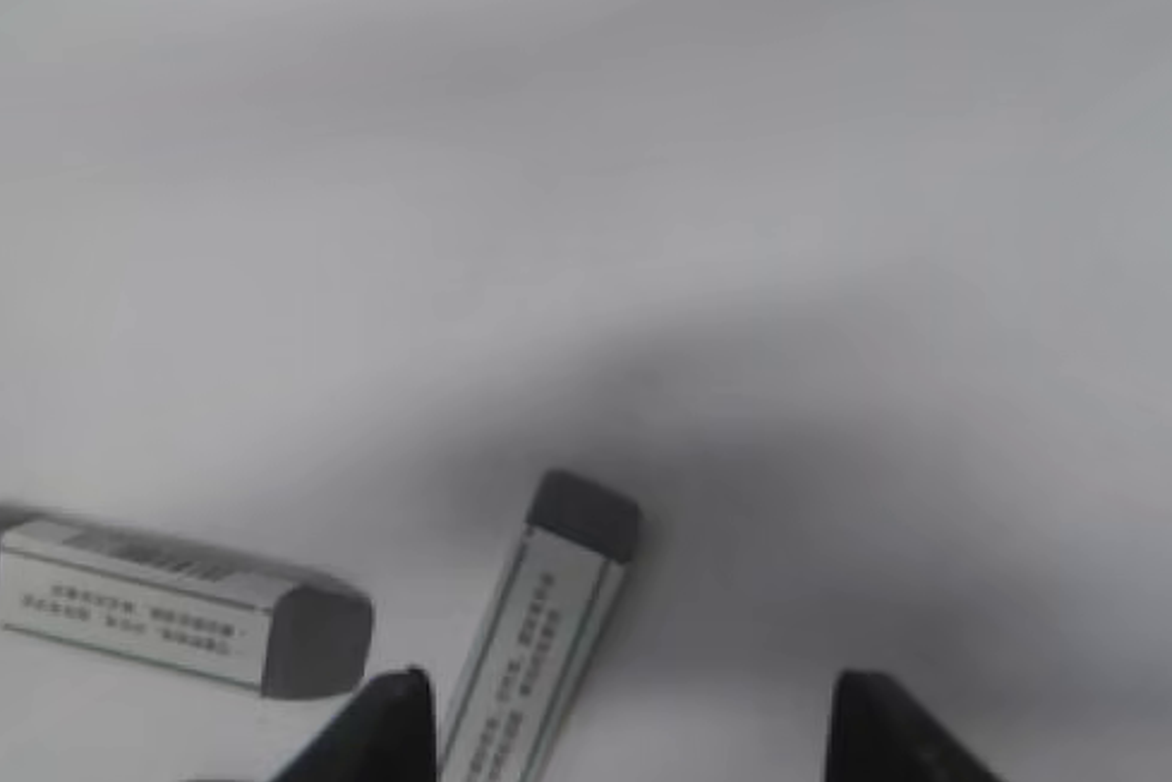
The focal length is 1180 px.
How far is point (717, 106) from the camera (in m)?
0.17
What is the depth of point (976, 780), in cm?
9.4
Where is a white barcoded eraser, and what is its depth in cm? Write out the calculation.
Location: (559, 586)
Edges: (473, 653), (573, 695)
Size in the image = √((573 − 473)² + (695 − 653)²) = 108 px
Actual size ≈ 1.6 cm
Depth = focal length × actual size / size in the image = 1180 × 1.6 / 108 = 17.5 cm
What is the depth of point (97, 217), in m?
0.18
